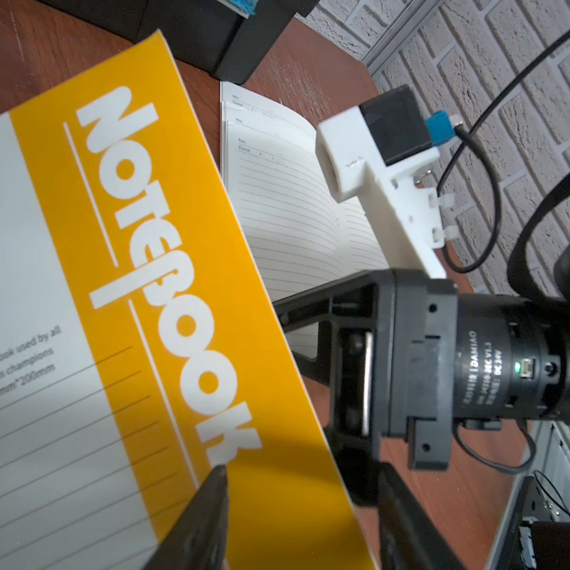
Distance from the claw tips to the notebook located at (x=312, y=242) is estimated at 0.226 m.
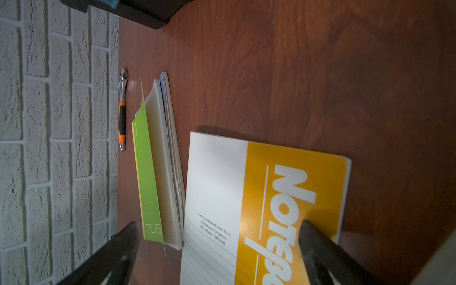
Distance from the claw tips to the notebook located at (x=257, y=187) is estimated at 0.041 m.
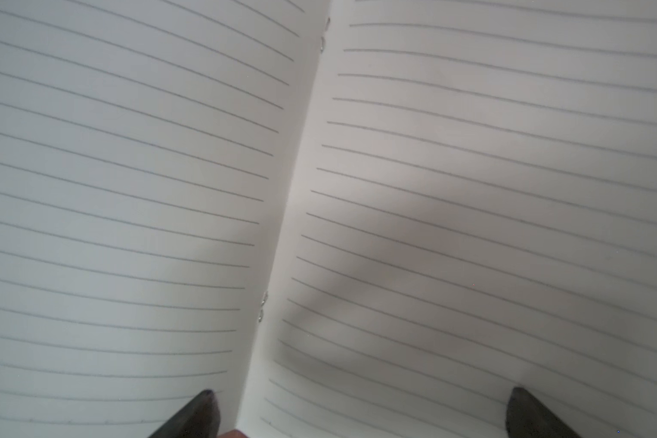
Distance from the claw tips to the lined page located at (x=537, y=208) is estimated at 0.080 m.
